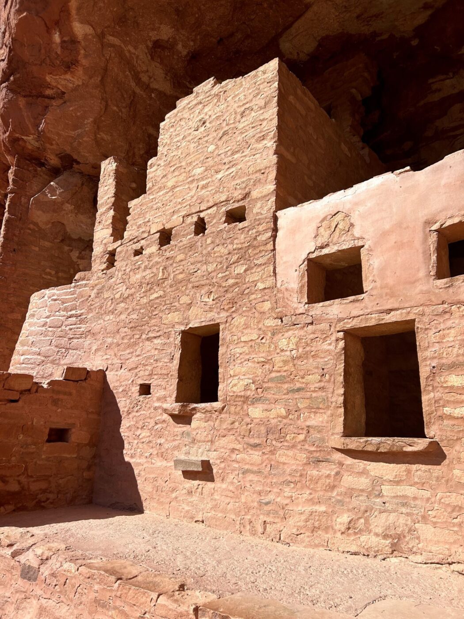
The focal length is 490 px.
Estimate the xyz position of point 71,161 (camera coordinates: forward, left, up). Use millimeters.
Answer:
(10188, 3315, 3050)

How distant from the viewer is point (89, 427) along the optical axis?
243 inches

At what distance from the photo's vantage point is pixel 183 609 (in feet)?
8.71

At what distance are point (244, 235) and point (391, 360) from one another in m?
2.61

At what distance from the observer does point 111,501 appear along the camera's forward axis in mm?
5746

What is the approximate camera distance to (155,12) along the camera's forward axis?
8.95 meters

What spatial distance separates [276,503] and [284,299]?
1.79 m

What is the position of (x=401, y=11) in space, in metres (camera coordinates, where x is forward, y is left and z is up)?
(8.36, -2.88, 5.04)

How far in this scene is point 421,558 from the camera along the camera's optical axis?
3.32 m

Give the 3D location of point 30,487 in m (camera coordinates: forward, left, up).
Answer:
(5.46, 2.23, -1.97)

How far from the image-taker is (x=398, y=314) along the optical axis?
12.7ft

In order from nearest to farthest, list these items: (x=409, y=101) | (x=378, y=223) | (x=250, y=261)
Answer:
(x=378, y=223) → (x=250, y=261) → (x=409, y=101)

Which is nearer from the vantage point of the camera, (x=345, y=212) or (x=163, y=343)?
(x=345, y=212)

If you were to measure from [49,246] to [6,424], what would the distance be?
229 inches

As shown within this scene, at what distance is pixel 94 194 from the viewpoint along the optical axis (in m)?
10.3

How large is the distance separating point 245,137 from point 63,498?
15.3 feet

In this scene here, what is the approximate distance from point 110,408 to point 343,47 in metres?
7.69

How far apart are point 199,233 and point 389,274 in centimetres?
253

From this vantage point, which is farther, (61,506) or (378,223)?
(61,506)

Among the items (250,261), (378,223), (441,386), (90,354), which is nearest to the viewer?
(441,386)

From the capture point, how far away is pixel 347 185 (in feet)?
21.3

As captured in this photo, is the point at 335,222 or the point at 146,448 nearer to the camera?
the point at 335,222

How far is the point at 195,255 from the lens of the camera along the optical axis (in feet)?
18.5
